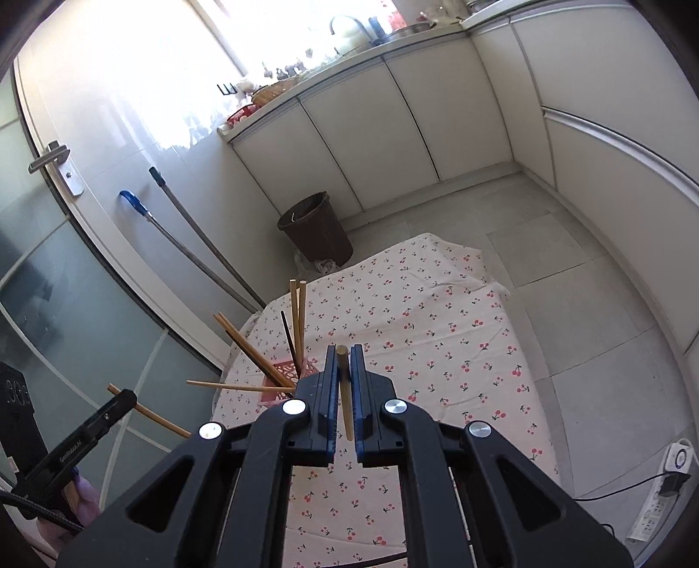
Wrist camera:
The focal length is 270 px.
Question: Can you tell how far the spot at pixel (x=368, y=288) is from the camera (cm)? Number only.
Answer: 56.8

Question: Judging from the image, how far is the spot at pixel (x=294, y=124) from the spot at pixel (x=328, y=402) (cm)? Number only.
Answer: 122.9

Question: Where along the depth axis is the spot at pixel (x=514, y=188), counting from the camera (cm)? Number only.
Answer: 99.2

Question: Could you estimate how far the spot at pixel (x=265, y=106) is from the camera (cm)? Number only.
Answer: 95.6

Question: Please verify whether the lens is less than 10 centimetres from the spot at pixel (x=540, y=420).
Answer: No

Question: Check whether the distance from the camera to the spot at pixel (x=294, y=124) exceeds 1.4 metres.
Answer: No

